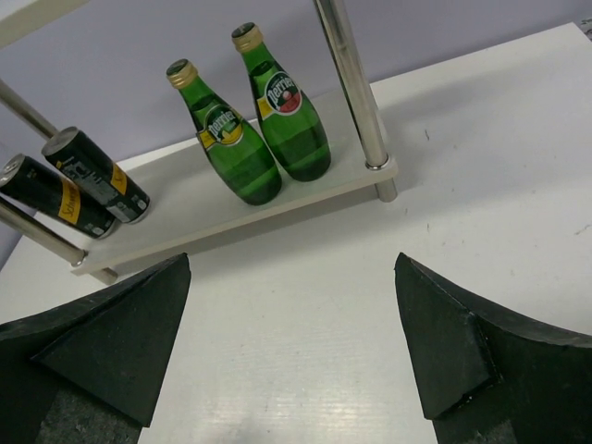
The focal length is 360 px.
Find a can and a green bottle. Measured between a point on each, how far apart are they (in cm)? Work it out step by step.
Can: pixel (70, 150), depth ~ 44.4 cm
Green bottle: pixel (290, 124), depth ~ 39.1 cm
Gap in the image plane ~ 27.5 cm
Depth gap = 44.4 - 39.1 = 5.3 cm
Straight-line distance = sqrt(gap in the image plane**2 + depth gap**2) = sqrt(27.5**2 + 5.3**2) = 28.0 cm
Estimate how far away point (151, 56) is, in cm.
62.8
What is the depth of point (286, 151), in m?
0.416
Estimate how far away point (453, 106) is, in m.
0.529
